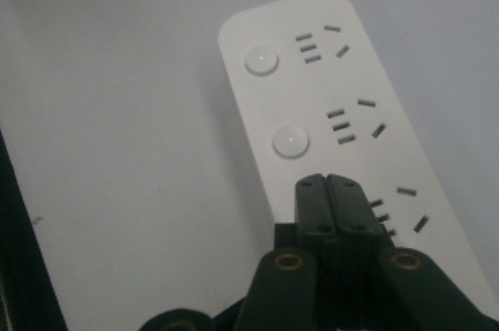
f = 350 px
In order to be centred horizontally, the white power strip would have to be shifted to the left.
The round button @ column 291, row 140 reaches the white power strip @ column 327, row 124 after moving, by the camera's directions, 15 mm right, 7 mm up and 4 mm forward.
